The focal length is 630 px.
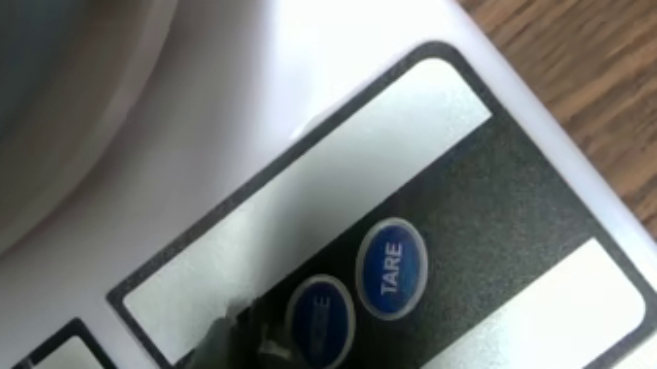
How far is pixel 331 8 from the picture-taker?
0.327 ft

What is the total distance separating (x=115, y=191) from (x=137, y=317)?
0.021 metres

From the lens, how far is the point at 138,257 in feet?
0.331

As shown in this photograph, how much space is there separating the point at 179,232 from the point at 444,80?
0.048 meters

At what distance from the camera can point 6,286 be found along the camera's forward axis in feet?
0.330

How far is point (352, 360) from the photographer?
10.3 cm

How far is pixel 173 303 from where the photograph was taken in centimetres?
10.1

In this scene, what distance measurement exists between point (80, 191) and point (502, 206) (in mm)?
67

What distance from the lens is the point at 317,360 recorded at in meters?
0.103

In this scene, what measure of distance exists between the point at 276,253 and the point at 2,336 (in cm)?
4.8

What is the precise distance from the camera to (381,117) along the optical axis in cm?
10.0

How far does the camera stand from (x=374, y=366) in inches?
4.05

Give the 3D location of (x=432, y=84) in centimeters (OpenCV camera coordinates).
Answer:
(1.6, -1.6, 10.0)

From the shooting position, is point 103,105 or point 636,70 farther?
point 636,70

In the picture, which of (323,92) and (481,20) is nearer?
(323,92)

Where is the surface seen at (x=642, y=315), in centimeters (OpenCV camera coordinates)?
(4.7, 2.0, 10.3)

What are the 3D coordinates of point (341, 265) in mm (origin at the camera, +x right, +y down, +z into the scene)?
(2, 12, 102)

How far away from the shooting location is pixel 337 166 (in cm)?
10.1

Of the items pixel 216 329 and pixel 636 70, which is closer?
pixel 216 329

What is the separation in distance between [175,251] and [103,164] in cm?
1.8

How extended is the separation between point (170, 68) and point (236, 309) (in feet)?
0.131
